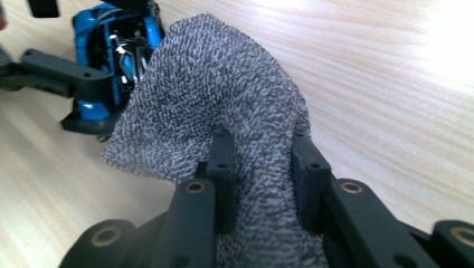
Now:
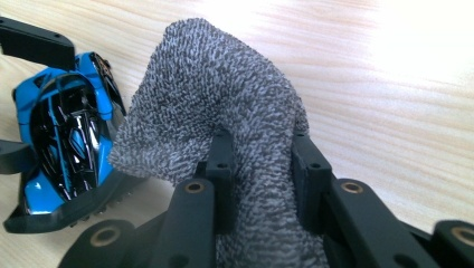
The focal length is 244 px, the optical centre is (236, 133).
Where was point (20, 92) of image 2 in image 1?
[79, 19]
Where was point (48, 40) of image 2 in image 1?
out of view
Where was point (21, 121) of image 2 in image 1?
[78, 44]
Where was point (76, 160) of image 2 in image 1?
[124, 81]
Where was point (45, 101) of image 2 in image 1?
[101, 26]
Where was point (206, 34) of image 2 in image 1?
moved
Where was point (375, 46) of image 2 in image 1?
[431, 18]
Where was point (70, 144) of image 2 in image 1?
[120, 67]
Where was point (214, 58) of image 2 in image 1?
moved
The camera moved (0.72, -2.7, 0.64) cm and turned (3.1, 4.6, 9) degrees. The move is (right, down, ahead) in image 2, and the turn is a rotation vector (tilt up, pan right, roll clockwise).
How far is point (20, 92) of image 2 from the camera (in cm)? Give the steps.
Same point in image 1: (79, 19)
Lens distortion: small
Corrected for the turn = (79, 19) rotated by (-3.1, -4.6, -9) degrees = (38, 57)
Parallax in y = 57 - 92 = -35 px
Pixels from centre = 57 - 133 = -76 px
Depth = (focal length · move down - pixels from centre · move ahead) / parallax = (244 · (-2.7) - (-76) · 0.64) / (-35) = (-658.8 - (-48.64)) / (-35) = -610.16 / (-35) = 17.4 cm
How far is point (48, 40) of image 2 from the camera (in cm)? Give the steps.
Same point in image 1: out of view, so can't triangulate
Estimated depth ≈ 15.2 cm
